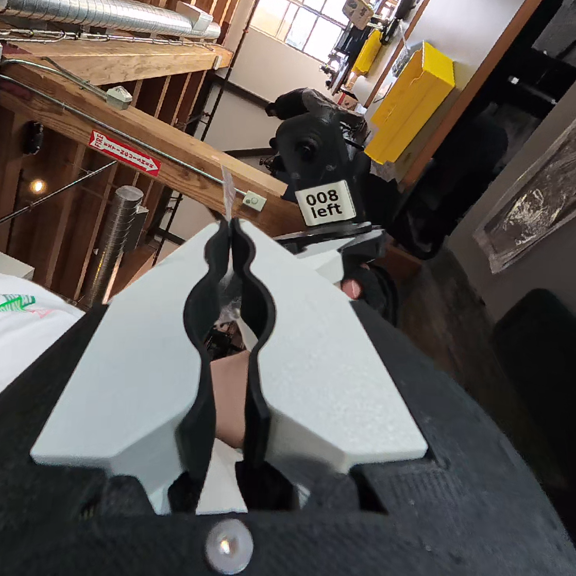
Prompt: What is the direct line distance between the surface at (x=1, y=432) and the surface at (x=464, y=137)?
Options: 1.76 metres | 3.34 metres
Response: 1.76 metres

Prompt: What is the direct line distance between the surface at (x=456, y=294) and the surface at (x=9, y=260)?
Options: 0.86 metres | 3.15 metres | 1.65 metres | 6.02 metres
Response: 3.15 metres

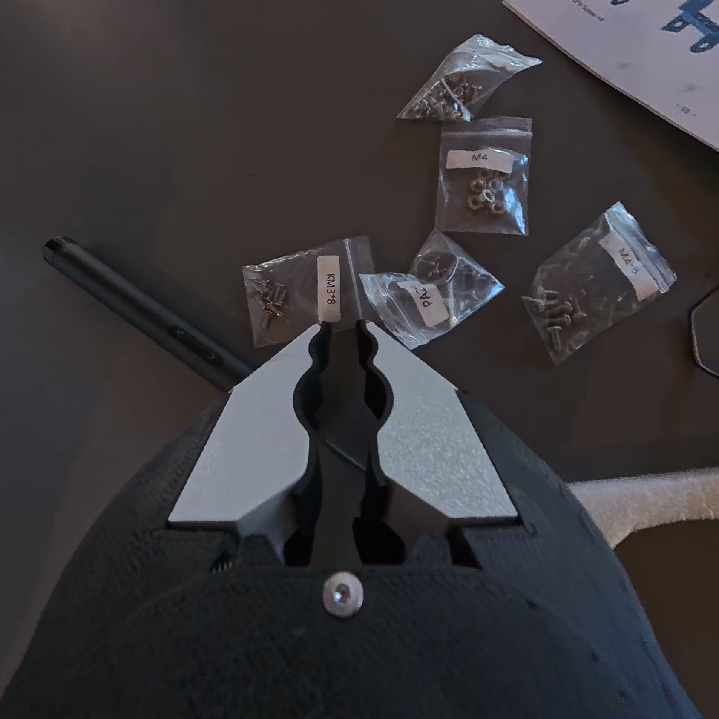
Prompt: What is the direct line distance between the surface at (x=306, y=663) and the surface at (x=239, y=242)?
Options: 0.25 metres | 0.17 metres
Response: 0.17 metres

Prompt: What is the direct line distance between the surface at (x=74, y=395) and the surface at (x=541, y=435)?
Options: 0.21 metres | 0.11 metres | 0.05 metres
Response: 0.21 metres

